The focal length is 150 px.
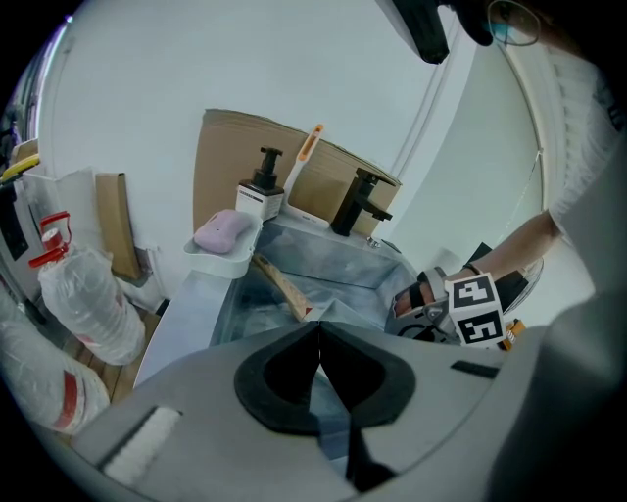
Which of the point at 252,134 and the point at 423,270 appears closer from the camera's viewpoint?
the point at 252,134

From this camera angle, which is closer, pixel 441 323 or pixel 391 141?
pixel 441 323

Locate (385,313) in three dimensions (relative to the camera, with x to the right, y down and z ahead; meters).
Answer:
(0.211, 0.190, 0.398)

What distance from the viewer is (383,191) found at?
42.5cm

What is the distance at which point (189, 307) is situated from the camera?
10.7 cm

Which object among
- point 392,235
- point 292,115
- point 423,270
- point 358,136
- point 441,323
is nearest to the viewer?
point 441,323

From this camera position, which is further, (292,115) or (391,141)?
(391,141)

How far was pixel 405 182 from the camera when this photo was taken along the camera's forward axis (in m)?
0.423

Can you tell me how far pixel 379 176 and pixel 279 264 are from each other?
30.6 cm

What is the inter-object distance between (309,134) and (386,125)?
0.240 meters

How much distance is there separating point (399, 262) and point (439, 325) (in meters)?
0.291

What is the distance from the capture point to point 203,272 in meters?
0.141

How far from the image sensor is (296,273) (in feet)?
1.273

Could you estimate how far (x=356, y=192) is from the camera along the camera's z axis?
0.324 metres

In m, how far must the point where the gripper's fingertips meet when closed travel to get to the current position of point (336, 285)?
0.323

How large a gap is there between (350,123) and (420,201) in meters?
0.581

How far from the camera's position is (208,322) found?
0.106 m

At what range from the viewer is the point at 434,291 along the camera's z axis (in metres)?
0.177

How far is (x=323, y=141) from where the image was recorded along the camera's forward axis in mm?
340

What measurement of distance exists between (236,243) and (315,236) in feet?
0.607

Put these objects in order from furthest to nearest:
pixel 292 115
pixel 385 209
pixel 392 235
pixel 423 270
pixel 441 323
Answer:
pixel 423 270 → pixel 392 235 → pixel 385 209 → pixel 292 115 → pixel 441 323

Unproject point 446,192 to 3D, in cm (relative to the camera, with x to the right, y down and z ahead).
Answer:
(74.3, -32.3, 64.3)

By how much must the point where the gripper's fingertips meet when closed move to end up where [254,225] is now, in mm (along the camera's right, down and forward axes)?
(-105, -93, 117)

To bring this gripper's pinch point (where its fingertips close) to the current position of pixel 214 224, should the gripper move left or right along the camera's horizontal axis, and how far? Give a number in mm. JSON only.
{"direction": "left", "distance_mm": 138}

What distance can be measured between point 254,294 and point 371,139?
519 mm

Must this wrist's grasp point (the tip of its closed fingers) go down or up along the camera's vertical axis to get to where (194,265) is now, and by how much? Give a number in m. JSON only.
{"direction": "up", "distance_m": 0.036}

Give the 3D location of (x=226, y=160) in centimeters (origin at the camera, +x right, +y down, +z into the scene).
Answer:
(-23.9, -24.3, 33.2)
